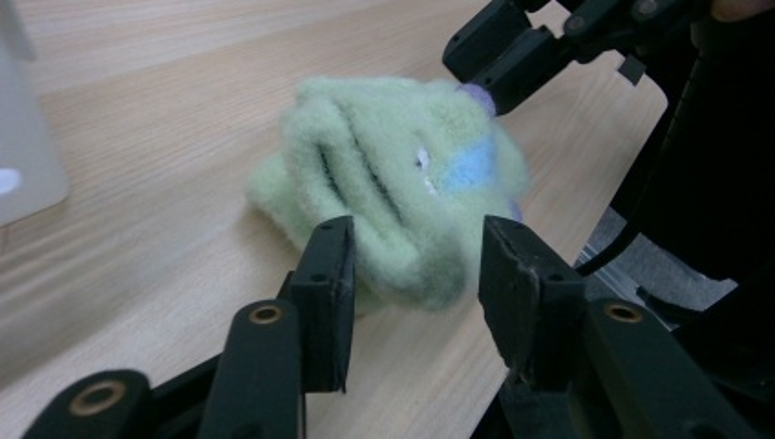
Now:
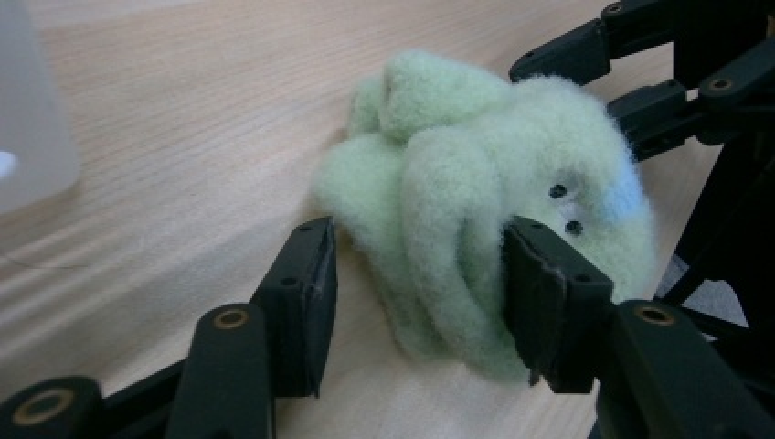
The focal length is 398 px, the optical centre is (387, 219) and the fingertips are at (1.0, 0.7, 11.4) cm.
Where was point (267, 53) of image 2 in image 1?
[217, 96]
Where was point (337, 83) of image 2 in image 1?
[276, 113]
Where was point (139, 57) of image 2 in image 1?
[115, 107]
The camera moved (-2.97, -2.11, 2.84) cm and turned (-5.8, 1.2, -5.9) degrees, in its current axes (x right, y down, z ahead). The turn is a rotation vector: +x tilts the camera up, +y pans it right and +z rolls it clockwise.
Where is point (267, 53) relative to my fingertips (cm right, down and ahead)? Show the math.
Same point in image 1: (217, 96)
Lens distortion: small
Without the rotation = (217, 96) rotated by (5.8, -1.2, 5.9) degrees = (216, 31)
Shift in x = 216 - 267 = -51 px
Pixels from centre = 216 - 387 = -171 px
Depth = (focal length · move right - pixels from centre · move ahead) / shift = (398 · (-2.97) - (-171) · 2.84) / (-51) = (-1182.06 - (-485.64)) / (-51) = -696.42 / (-51) = 13.7 cm
Right of the camera = (x - centre x) · depth / focal length = (267 - 387) · 13.7 / 398 = -4.1 cm
Down from the camera = (y - centre y) · depth / focal length = (53 - 219) · 13.7 / 398 = -5.7 cm
Offset = (right, down, depth) - fingertips = (-4.1, -5.7, 13.7) - (1.0, 0.7, 11.4) = (-5.1, -6.4, 2.3) cm
Between the fingers? no
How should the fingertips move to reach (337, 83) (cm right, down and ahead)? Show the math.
Same point in image 1: (276, 113)
Lens distortion: small
Without the rotation = (276, 113) rotated by (5.8, -1.2, 5.9) degrees = (277, 56)
Shift in x = 277 - 337 = -60 px
Pixels from centre = 277 - 387 = -110 px
Depth = (focal length · move right - pixels from centre · move ahead) / shift = (398 · (-2.97) - (-110) · 2.84) / (-60) = (-1182.06 - (-312.4)) / (-60) = -869.66 / (-60) = 14.5 cm
Right of the camera = (x - centre x) · depth / focal length = (337 - 387) · 14.5 / 398 = -1.8 cm
Down from the camera = (y - centre y) · depth / focal length = (83 - 219) · 14.5 / 398 = -5.0 cm
Offset = (right, down, depth) - fingertips = (-1.8, -5.0, 14.5) - (1.0, 0.7, 11.4) = (-2.8, -5.7, 3.1) cm
Between the fingers? no
